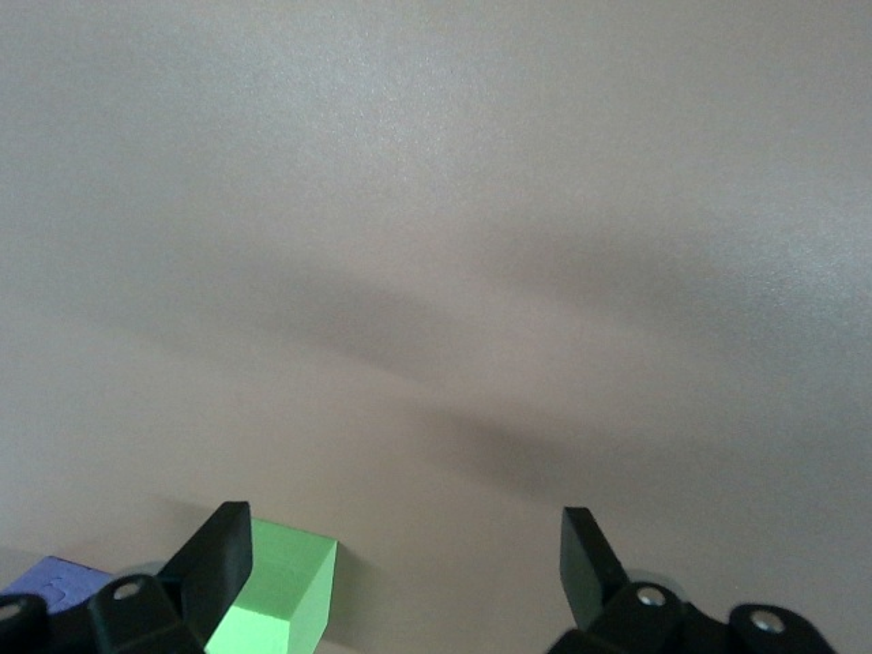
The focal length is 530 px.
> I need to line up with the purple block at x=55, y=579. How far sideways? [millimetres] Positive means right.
-227
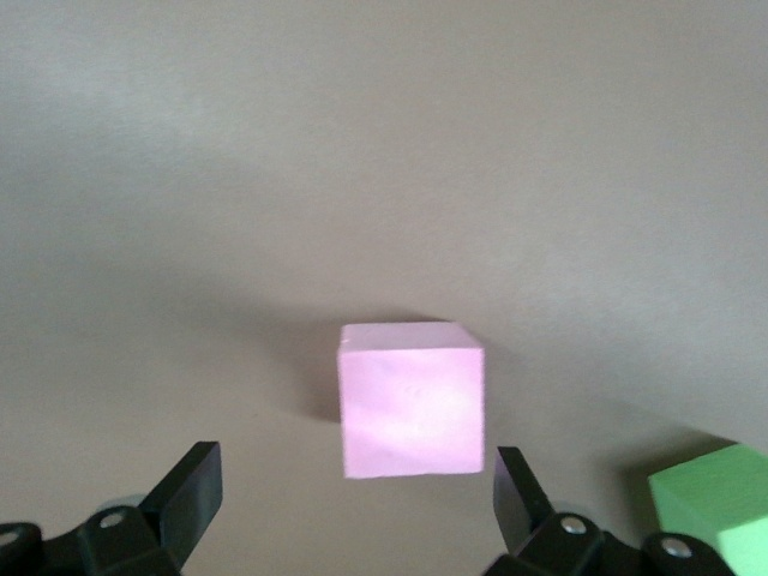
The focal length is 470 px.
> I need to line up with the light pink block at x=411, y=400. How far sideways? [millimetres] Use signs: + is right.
20
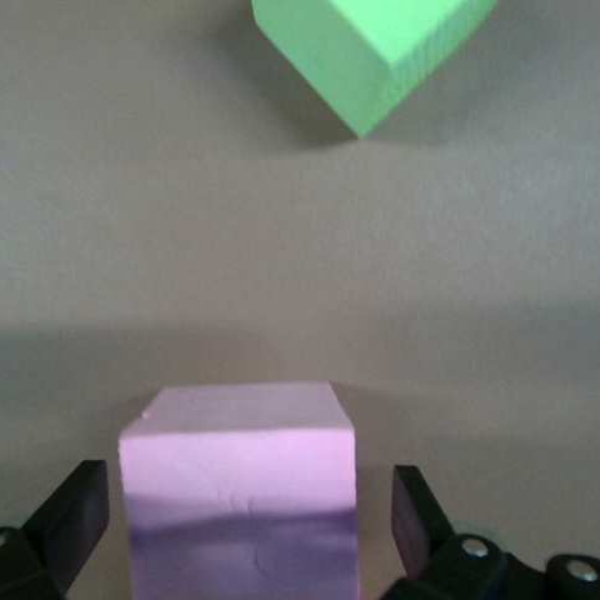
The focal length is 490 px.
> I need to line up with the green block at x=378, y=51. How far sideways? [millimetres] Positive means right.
35
